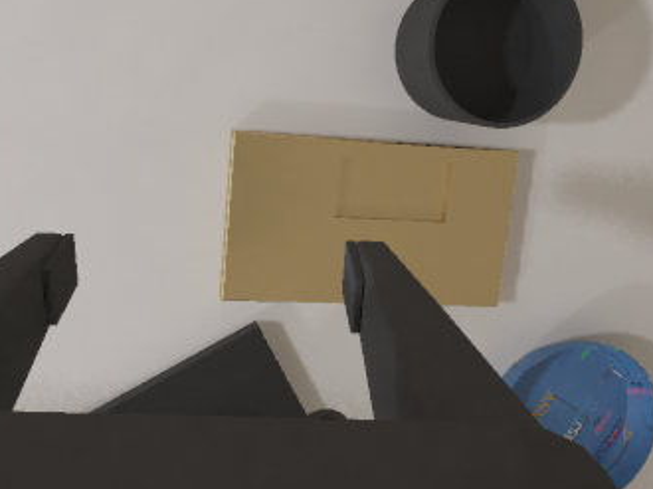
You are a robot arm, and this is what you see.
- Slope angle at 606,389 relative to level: 0 deg
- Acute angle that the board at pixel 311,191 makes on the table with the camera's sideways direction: 6 deg
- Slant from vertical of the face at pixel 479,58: 90 deg
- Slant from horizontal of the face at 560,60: 89 deg
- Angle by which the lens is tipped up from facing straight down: 20 deg
